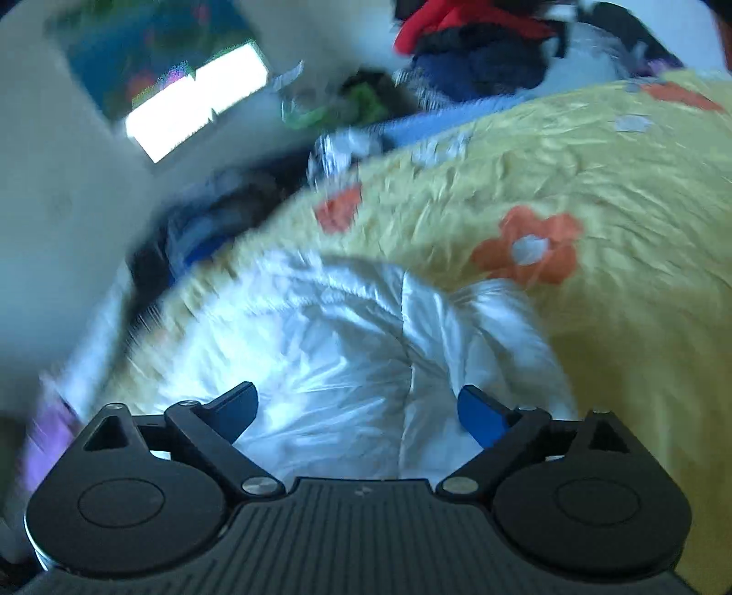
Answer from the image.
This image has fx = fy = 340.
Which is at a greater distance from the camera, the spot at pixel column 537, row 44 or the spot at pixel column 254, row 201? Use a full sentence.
Between the spot at pixel column 537, row 44 and the spot at pixel column 254, row 201, the greater distance from the camera belongs to the spot at pixel column 537, row 44.

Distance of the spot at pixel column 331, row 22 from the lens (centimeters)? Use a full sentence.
Looking through the camera, the spot at pixel column 331, row 22 is about 190.2 cm away.

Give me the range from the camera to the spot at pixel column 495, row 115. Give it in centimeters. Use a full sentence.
The z-distance from the camera to the spot at pixel column 495, row 115 is 46.6 cm.

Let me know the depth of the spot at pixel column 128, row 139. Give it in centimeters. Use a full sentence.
Along the camera's viewing axis, the spot at pixel column 128, row 139 is 147.7 cm out.

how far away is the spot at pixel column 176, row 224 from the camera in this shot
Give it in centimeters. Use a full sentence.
The estimated depth of the spot at pixel column 176, row 224 from the camera is 67.0 cm.

